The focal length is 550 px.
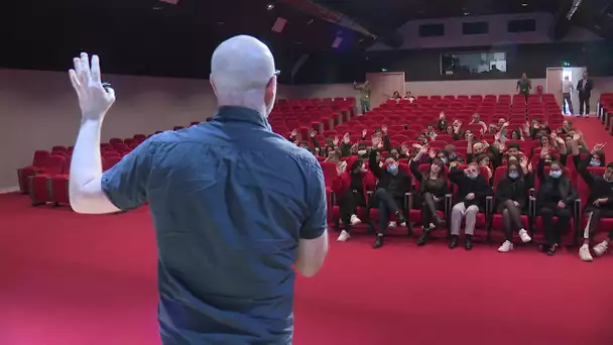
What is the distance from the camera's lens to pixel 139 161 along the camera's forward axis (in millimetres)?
1096

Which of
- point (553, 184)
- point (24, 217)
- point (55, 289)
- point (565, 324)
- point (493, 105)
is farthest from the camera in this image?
point (493, 105)

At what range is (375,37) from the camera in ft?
59.7

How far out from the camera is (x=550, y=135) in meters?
7.32

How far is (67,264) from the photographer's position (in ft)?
16.8

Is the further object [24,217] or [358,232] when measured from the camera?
[24,217]

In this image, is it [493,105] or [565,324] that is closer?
[565,324]

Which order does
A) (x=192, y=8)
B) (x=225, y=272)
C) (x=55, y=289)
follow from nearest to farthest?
(x=225, y=272)
(x=55, y=289)
(x=192, y=8)

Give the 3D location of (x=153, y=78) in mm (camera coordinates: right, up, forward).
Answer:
(-3657, 2257, 13117)

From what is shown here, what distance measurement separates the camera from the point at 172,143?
1.08m

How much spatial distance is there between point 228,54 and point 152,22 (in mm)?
10003

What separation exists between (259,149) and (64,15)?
28.8 feet

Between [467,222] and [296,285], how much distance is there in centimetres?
208

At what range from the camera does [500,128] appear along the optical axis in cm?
859

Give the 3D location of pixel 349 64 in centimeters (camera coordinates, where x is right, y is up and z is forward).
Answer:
(149, 378, 1911)

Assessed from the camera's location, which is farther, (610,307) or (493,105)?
(493,105)

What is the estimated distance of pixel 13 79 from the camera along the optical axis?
977 centimetres

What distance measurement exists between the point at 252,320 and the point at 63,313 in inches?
132

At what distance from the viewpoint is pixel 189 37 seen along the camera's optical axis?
12156 mm

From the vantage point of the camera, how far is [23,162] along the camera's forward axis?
1001cm

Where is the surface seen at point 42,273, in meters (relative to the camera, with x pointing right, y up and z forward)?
(-2.33, -0.90, 4.85)

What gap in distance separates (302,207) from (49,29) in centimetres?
936

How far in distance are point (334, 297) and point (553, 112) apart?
9.27 meters
